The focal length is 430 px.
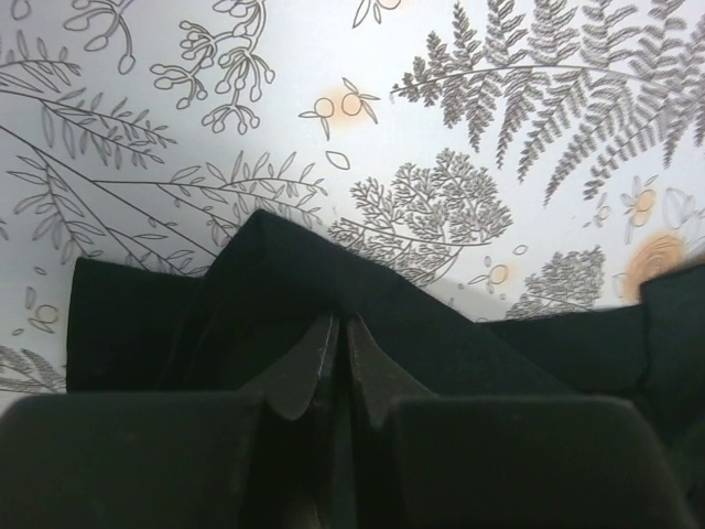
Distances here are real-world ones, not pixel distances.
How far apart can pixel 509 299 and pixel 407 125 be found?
0.093 metres

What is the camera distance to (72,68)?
4.27 inches

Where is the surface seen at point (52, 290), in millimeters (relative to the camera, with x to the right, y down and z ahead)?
(-86, 6, 126)

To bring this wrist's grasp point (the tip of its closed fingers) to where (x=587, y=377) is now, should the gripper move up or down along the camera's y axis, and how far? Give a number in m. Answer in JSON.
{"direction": "down", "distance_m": 0.038}

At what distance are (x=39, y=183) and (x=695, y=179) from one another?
0.265 m

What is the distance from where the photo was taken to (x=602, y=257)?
201mm

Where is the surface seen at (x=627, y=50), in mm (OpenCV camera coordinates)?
(108, -83, 163)

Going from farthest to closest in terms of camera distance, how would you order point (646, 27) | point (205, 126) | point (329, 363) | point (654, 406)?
point (654, 406), point (646, 27), point (205, 126), point (329, 363)

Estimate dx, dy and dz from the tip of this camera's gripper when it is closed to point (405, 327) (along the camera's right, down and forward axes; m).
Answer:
(0.025, 0.005, 0.017)

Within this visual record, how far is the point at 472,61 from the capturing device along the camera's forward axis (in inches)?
5.65

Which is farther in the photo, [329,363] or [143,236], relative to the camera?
[143,236]

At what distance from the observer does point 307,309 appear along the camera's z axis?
0.482 ft

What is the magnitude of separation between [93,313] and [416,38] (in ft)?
0.433

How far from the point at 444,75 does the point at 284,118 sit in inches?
2.19

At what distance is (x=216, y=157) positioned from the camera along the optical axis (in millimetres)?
128

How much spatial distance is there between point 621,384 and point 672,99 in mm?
142

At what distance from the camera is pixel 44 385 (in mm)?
136

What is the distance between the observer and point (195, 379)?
144mm

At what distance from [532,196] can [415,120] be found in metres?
0.063

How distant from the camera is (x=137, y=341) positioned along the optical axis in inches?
5.42

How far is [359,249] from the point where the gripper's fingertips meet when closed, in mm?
27

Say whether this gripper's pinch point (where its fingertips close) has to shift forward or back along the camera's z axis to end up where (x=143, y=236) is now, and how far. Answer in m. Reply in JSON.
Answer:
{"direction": "back", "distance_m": 0.020}

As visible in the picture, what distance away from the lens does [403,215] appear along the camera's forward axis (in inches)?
6.17

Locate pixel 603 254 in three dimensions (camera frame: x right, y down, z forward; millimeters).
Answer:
(121, -7, 200)

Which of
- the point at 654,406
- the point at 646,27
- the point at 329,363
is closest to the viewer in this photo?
the point at 329,363

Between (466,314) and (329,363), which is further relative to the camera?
(466,314)
